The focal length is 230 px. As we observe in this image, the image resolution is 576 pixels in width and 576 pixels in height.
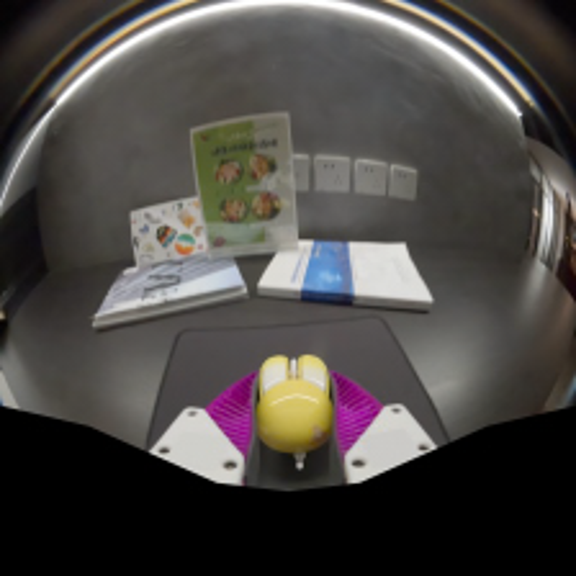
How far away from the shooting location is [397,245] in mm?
497

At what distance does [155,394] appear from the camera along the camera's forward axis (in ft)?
0.663

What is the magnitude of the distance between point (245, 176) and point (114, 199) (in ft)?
1.403

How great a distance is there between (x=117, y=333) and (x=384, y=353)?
40.6 cm

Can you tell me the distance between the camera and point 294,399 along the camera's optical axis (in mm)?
115

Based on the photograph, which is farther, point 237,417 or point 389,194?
point 389,194

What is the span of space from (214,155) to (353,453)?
50.9cm

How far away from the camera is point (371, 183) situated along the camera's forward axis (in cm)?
50.9

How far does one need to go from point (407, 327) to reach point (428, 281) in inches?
7.35

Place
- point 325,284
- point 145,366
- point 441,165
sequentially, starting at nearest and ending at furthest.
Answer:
point 145,366 < point 325,284 < point 441,165

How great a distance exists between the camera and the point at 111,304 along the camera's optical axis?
33.5cm

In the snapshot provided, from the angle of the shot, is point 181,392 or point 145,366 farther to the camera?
point 145,366

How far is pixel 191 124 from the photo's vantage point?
408 millimetres

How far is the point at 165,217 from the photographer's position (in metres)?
0.491

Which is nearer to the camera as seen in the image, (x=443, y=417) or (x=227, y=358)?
(x=443, y=417)

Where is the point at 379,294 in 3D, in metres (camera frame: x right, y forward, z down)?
(0.146, 0.343, 0.011)

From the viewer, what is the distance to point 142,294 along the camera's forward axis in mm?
367

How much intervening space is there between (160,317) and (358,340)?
308 millimetres

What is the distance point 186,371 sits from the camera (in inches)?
9.18

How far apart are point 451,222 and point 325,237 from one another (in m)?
0.437

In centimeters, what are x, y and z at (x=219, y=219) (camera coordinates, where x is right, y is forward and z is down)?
(-15.2, 47.0, -15.0)

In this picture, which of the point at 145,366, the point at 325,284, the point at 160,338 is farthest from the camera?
the point at 325,284

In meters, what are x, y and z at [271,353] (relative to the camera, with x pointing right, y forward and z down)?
(-0.021, 0.264, 0.080)
